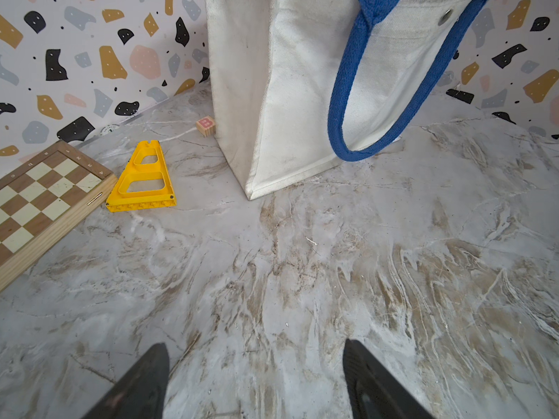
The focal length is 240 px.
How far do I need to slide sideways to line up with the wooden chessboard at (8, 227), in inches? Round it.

left 12

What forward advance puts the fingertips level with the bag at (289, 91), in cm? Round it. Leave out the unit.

22

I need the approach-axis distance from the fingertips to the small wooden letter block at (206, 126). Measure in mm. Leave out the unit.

390

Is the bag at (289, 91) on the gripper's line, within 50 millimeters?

No

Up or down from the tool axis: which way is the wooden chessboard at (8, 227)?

down

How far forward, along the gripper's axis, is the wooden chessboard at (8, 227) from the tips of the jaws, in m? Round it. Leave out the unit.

0.20

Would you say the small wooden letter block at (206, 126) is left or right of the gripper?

left

